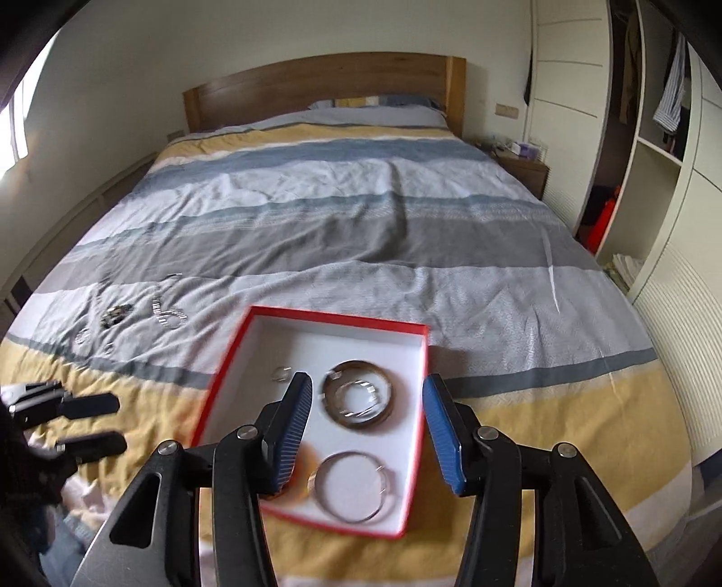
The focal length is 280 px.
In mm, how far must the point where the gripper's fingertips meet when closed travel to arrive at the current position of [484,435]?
66

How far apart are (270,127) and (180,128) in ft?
3.237

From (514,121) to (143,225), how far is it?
2.106 m

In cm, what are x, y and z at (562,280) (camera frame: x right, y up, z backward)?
(30.9, 4.4, -36.3)

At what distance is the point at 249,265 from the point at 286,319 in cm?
17.0

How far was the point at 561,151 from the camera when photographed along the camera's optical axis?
1092 millimetres

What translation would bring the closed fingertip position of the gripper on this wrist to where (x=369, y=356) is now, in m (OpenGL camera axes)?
(0.001, -0.016, -0.171)

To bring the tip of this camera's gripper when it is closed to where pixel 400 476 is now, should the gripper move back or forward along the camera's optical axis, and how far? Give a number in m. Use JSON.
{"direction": "forward", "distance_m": 0.085}

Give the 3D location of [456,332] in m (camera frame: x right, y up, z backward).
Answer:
(0.104, -0.028, -0.312)

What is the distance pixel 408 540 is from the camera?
171 millimetres

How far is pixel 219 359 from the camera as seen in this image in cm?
30.3

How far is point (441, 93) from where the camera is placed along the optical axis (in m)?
1.276

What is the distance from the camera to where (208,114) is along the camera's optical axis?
131.7 cm

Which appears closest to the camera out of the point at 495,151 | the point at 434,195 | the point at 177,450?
the point at 177,450

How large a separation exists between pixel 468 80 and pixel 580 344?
1.799 metres

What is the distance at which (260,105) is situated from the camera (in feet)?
4.351

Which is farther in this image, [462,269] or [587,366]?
[462,269]

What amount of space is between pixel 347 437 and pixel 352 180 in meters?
0.601

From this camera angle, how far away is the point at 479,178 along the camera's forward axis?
0.665m

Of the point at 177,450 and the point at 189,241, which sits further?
the point at 189,241

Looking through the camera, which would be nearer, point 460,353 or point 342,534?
point 342,534

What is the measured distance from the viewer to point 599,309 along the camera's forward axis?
0.317 meters

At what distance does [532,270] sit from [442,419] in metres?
0.388

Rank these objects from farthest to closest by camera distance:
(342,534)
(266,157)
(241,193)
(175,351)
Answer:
(266,157)
(241,193)
(175,351)
(342,534)

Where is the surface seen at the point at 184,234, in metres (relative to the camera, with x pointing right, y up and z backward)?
(-0.422, 0.171, -0.526)

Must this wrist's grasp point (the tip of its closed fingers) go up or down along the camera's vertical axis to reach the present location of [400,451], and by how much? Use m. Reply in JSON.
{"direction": "down", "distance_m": 0.095}

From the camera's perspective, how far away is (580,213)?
1054 millimetres
